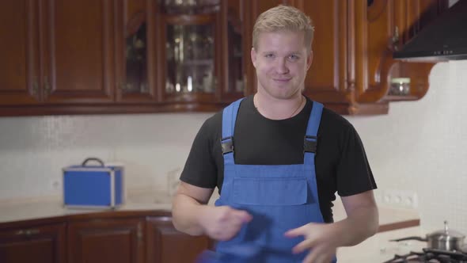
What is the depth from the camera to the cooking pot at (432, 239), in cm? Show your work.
Opposite edges: (390, 239), (460, 249)
True size parallel to the image plane: about 27.1 cm
Size in the image = sqrt((460 - 390)^2 + (249 - 239)^2) = 71 px
Focal length: about 620 px
Depth = focal length * true size / size in the image = 620 * 27.1 / 71 = 236.6 cm
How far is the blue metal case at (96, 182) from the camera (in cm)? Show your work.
Opposite edges: (62, 182), (123, 182)
True size parallel to the image plane: about 33.4 cm
Size in the image = 123 - 62 = 61 px
Depth = focal length * true size / size in the image = 620 * 33.4 / 61 = 339.5 cm
